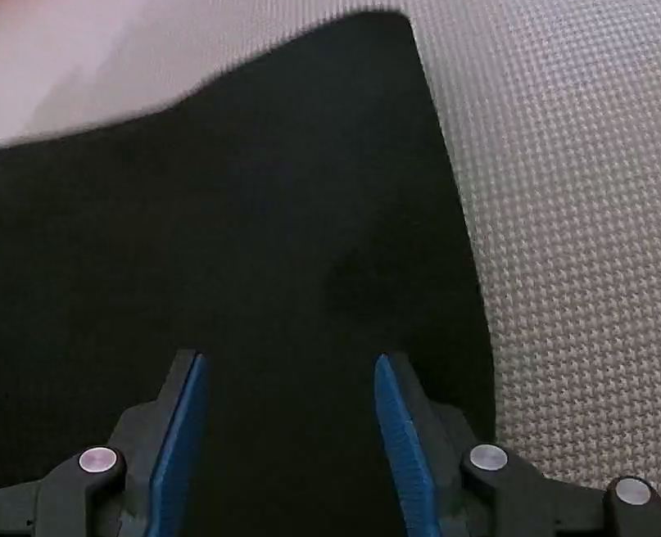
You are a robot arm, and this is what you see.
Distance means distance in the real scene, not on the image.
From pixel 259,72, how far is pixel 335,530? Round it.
16 centimeters

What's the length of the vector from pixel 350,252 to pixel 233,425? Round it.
6 centimeters

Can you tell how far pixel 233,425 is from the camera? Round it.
14 centimeters

